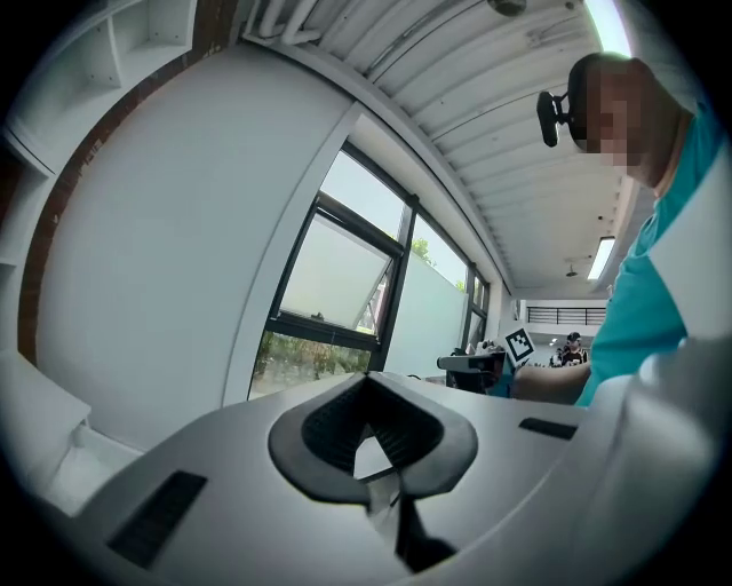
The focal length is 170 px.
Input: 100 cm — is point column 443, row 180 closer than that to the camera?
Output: no
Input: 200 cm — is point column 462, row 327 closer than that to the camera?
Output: no
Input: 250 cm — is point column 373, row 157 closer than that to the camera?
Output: yes
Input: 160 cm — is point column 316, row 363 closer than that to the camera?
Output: yes
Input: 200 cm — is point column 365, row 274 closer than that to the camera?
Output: yes
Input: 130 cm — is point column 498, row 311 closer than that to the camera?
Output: no
